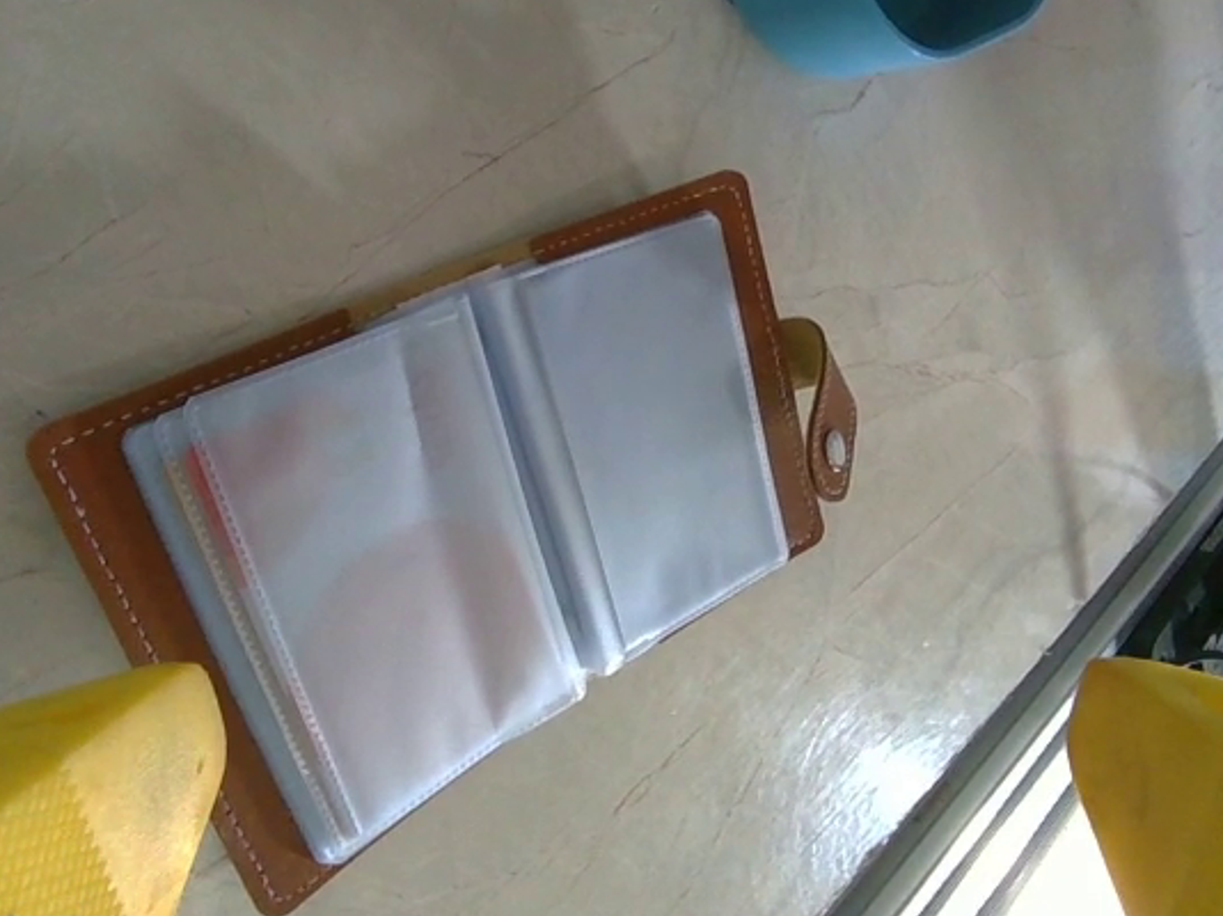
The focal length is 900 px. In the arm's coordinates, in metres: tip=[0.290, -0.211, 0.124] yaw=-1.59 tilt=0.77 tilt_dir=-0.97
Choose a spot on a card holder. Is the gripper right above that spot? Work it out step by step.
Card holder: at (122, 511)
Going straight down, the gripper lands at: (326, 549)
Error right in the picture ≈ -0.033 m
Error up in the picture ≈ 0.010 m
Picture right, in the arm's axes = (cos(yaw), sin(yaw)) = (cos(-1.59), sin(-1.59)) = (-0.019, -1.000)
Picture up, in the arm's axes = (-sin(yaw), cos(yaw)) = (1.000, -0.019)
Move = error right * picture right + error up * picture up = -0.033 * (-0.019, -1.000) + 0.010 * (1.000, -0.019) = (0.011, 0.033) m
Target = tip + move = (0.290, -0.211) + (0.011, 0.033) = (0.301, -0.178) m
Length of the move = sqrt(0.011^2 + 0.033^2) = 0.035 m
Lined up (within 0.02 m)? 0.035 >= 0.02, so no
